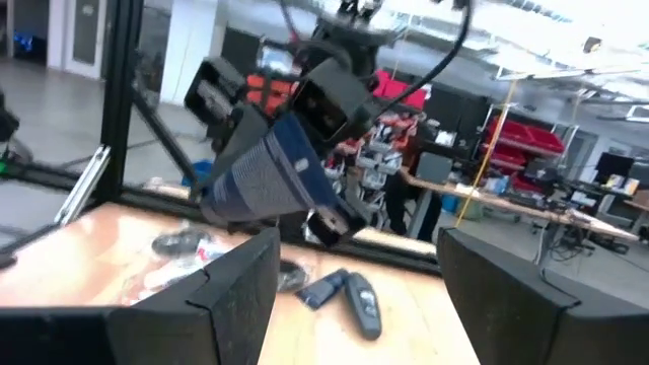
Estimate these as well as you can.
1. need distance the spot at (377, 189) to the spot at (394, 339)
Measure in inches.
approx 74.4 in
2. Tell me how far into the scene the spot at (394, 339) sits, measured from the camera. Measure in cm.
47.0 cm from the camera.
